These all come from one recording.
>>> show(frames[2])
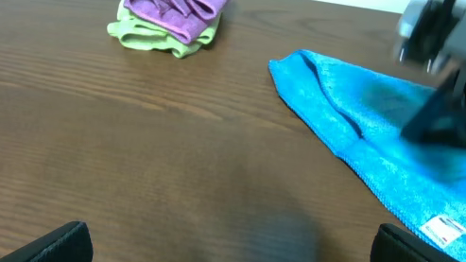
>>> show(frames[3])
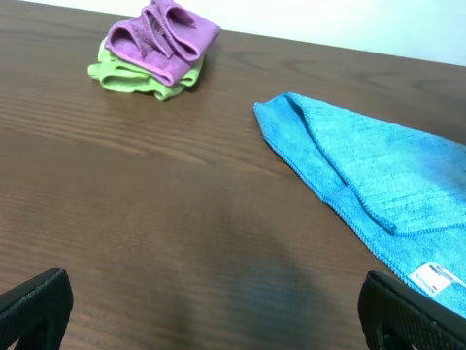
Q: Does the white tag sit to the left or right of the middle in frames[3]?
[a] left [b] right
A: b
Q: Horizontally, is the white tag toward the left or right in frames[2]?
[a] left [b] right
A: b
